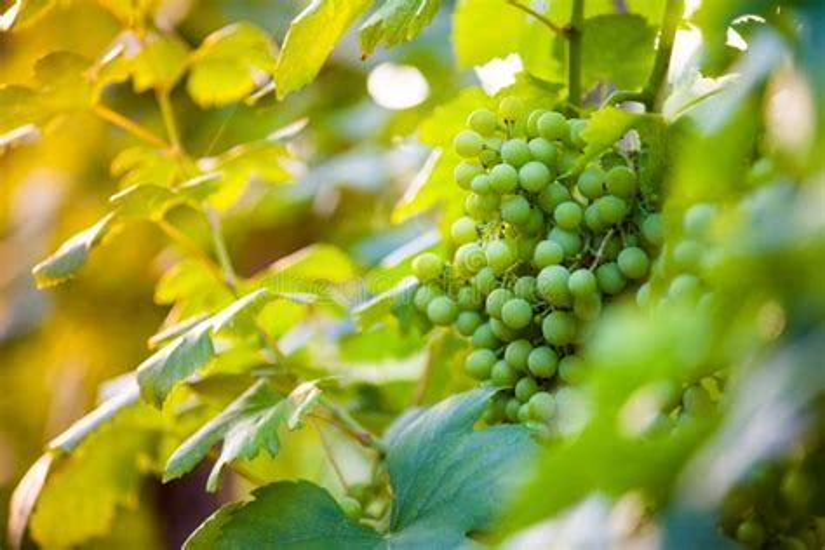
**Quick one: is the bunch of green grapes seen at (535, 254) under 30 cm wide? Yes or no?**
Yes

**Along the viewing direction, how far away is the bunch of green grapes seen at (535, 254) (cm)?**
Its depth is about 87 cm.

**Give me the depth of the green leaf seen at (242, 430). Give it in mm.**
906 mm, roughly.

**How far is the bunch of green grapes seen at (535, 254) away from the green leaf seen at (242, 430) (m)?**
The distance is about 0.18 m.

